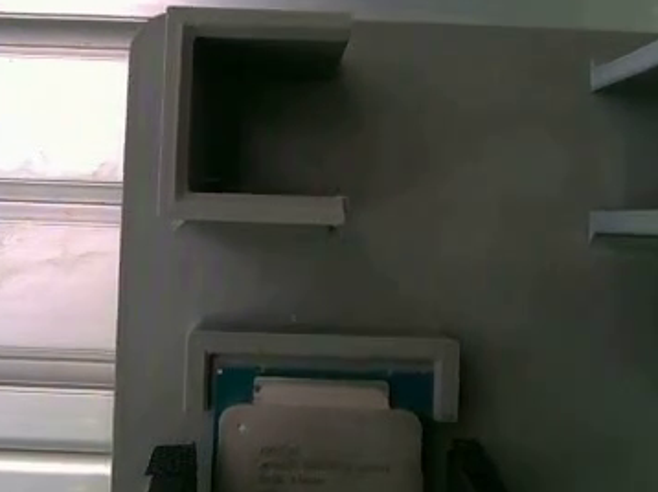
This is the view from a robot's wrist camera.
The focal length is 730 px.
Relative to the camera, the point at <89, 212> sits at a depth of 17.1 cm.
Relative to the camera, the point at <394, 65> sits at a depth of 16.8 cm.
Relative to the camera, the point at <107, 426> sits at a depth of 17.3 cm.
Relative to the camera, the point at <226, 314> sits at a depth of 16.7 cm.
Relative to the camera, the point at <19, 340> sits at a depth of 17.1 cm.
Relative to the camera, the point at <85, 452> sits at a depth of 17.5 cm.
